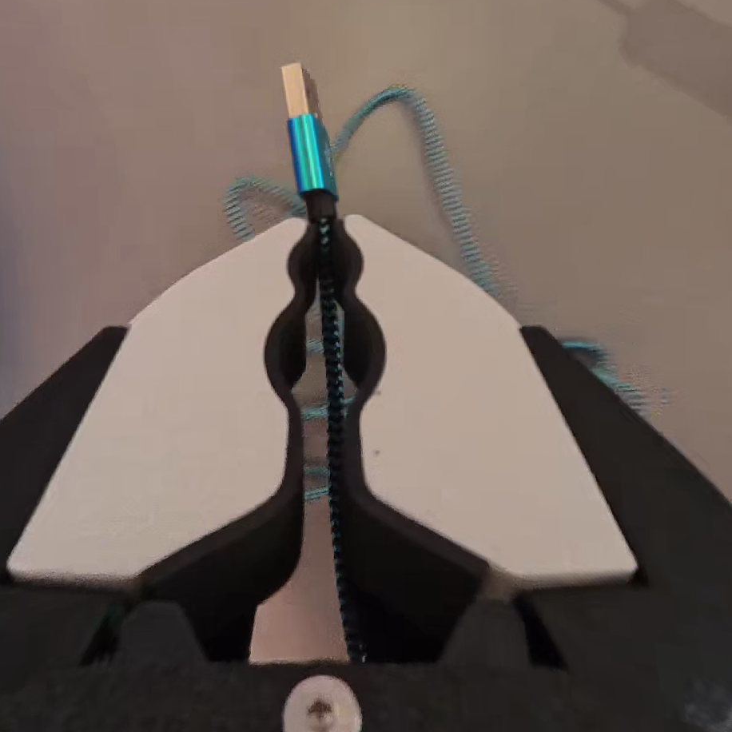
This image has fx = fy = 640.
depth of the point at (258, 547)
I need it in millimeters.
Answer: 72
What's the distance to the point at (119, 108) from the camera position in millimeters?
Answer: 222
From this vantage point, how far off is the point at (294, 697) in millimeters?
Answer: 55
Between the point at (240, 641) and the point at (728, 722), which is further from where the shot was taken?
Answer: point at (240, 641)
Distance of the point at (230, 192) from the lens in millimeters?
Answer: 229
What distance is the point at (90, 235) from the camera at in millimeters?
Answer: 224
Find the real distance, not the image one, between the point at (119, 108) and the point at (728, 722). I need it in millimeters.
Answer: 239
